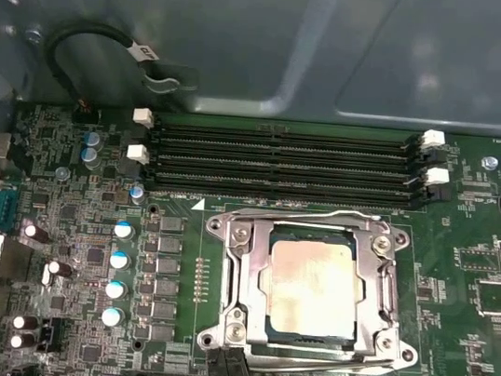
Consider the green motherboard at (x=45, y=235). Is the cpu to its right or its left in the image? Right.
Is the cpu too wide to be grasped by fingers that can open only to 3 cm? Yes.
